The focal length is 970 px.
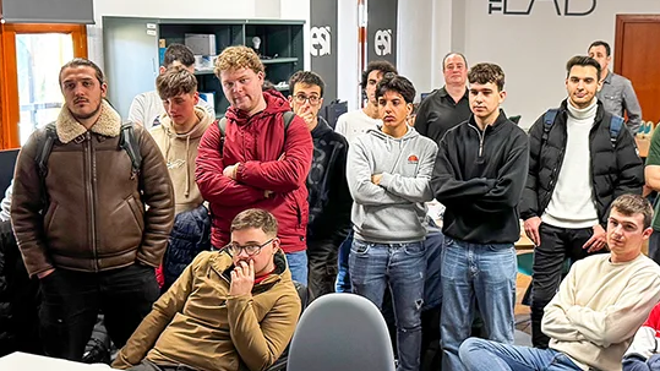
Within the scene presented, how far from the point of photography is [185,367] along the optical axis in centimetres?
372

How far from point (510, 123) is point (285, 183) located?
109 cm

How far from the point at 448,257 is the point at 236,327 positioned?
1.31 m

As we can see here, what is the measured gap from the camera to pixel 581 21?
1156 cm

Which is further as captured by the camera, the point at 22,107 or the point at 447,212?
the point at 22,107

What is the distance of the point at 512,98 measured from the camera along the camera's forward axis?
12155mm

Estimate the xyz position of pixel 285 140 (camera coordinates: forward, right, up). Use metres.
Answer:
(4.49, -0.19, 0.21)

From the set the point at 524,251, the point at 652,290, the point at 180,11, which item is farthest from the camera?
the point at 180,11

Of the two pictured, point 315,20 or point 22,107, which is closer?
point 22,107

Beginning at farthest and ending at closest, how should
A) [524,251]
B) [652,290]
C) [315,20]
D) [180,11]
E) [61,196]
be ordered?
[315,20]
[180,11]
[524,251]
[61,196]
[652,290]

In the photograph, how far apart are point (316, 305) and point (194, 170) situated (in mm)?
1864

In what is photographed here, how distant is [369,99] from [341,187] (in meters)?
1.17

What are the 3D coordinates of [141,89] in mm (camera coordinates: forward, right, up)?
(7275, -1348, 691)

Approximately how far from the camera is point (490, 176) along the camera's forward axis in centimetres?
439

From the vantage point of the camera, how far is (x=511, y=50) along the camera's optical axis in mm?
12061

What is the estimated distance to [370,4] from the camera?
1052cm

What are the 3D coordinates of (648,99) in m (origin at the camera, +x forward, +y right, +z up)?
(11.38, 3.84, 1.04)

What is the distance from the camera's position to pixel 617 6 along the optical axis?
11307mm

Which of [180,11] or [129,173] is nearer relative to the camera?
[129,173]

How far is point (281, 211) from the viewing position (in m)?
4.49

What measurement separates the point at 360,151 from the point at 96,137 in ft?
3.88

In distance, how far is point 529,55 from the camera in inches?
470

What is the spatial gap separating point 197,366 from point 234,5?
527 centimetres
